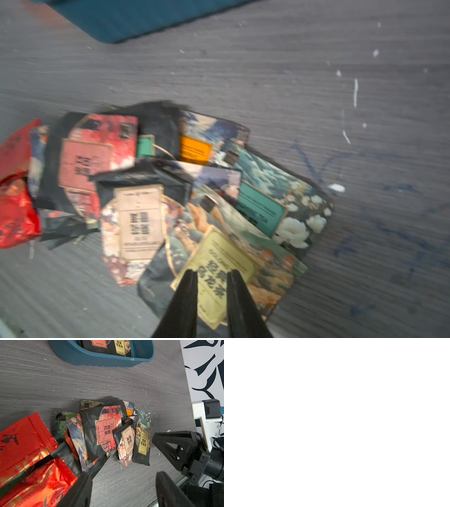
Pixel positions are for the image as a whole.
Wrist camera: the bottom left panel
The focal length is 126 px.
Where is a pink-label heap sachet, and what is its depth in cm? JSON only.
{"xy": [106, 429], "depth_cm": 22.2}
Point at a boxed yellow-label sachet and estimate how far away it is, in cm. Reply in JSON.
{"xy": [120, 342], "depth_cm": 32.7}
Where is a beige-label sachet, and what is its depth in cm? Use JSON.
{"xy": [130, 442], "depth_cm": 26.7}
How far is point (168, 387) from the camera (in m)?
0.500
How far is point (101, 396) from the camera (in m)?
0.267
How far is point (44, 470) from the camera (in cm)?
15.5
